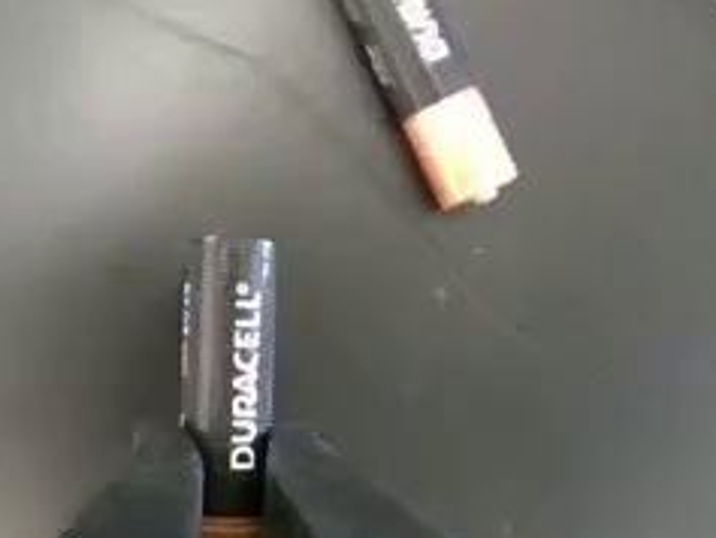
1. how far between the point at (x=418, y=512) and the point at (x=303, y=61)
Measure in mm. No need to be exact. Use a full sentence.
The straight-line distance between the point at (x=418, y=512) and the point at (x=303, y=61) is 63 millimetres.
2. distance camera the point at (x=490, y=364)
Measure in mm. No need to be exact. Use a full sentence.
Relative to the camera, the point at (x=490, y=364) sits at a depth of 138 millimetres.
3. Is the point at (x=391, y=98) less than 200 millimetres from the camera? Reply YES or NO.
YES
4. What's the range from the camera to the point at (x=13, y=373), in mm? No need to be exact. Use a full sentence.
The photo places the point at (x=13, y=373) at a depth of 126 millimetres.
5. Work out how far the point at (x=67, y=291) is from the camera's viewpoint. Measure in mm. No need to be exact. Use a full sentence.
The distance between the lens and the point at (x=67, y=291) is 127 millimetres.
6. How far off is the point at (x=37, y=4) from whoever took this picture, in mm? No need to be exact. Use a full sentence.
From the viewpoint of this photo, the point at (x=37, y=4) is 126 millimetres away.
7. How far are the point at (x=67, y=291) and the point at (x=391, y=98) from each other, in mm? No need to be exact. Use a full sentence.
The distance from the point at (x=67, y=291) to the point at (x=391, y=98) is 50 millimetres.
